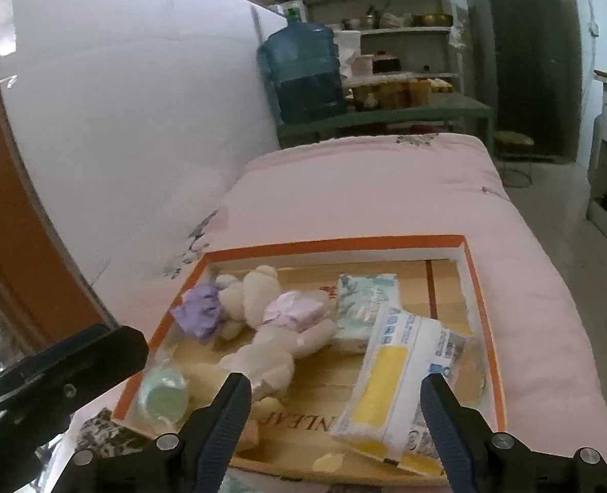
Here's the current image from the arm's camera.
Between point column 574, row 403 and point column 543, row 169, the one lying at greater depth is point column 543, row 169.
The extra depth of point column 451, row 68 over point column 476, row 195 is 1.4 m.
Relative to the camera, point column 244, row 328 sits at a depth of 0.3 m.
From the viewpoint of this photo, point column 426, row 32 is 1.7 m away.
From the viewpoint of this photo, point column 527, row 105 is 1.6 m away.
